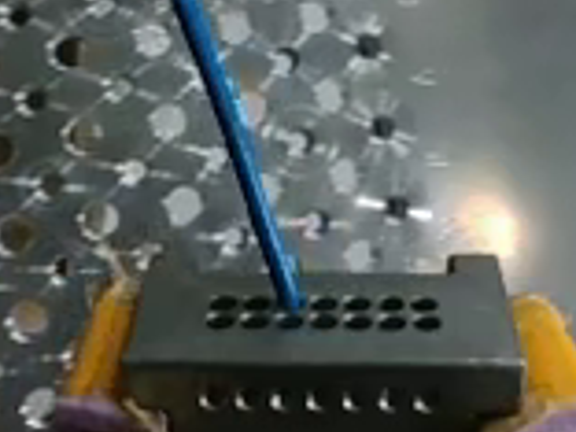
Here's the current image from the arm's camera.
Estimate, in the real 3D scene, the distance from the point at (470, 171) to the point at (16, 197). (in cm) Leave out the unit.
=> 10.8
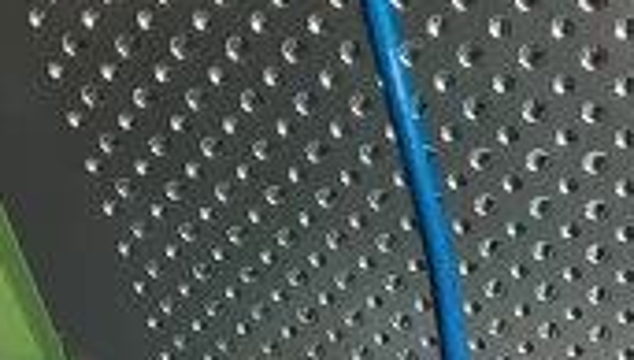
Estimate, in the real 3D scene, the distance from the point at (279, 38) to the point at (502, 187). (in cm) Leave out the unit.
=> 9.1
